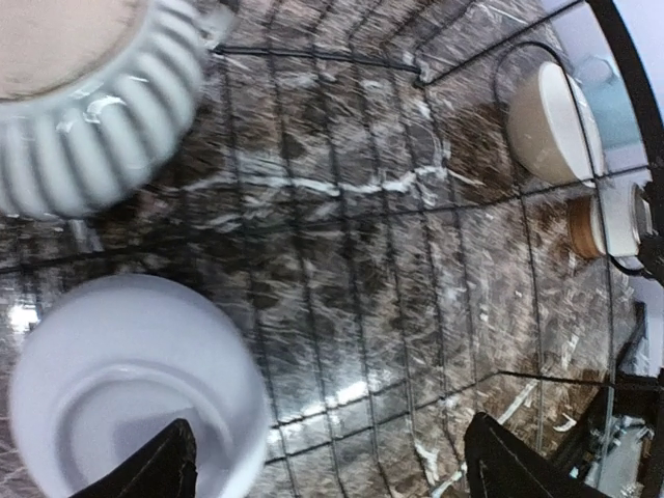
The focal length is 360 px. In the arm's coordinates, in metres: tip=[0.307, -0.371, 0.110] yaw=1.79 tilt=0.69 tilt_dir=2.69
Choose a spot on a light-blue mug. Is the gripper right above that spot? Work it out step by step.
Light-blue mug: pixel (605, 90)
Going straight down, the gripper lands at: (247, 372)
Offset right in the image ≈ 0.327 m
Offset up in the image ≈ 0.231 m
Image right, in the arm's axes = (cos(yaw), sin(yaw)) = (cos(1.79), sin(1.79)) = (-0.217, 0.976)
Image up, in the arm's axes = (-sin(yaw), cos(yaw)) = (-0.976, -0.217)
Move = offset right · image right + offset up · image up = 0.327 · (-0.217, 0.976) + 0.231 · (-0.976, -0.217) = (-0.296, 0.269) m
Goal = tip + move = (0.307, -0.371) + (-0.296, 0.269) = (0.011, -0.102) m
Length of the move = √((-0.296)² + 0.269²) = 0.400 m
Lined up (within 0.02 m)? 0.400 ≥ 0.02, so no
